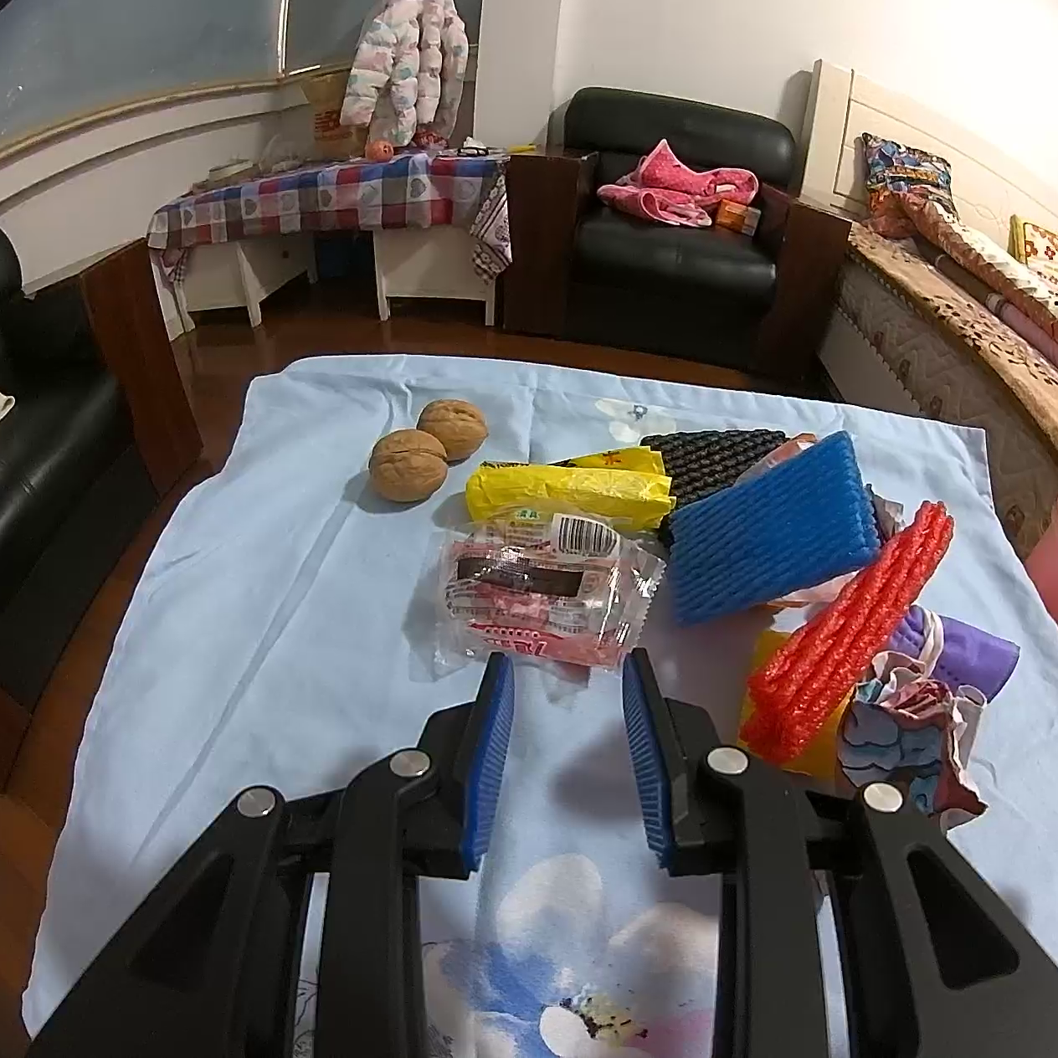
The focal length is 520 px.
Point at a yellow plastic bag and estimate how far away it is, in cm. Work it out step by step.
Location: (634, 500)
Edges: (465, 488), (675, 503)
Apparent size = sqrt((675 - 465)^2 + (503 - 488)^2) = 211 px
Actual size ≈ 9.2 cm
Depth = focal length * actual size / apparent size = 520 * 9.2 / 211 = 22.7 cm
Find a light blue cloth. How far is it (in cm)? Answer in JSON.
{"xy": [275, 633], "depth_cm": 18.5}
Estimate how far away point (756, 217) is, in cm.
130.3
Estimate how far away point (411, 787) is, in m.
0.071
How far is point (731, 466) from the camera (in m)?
0.268
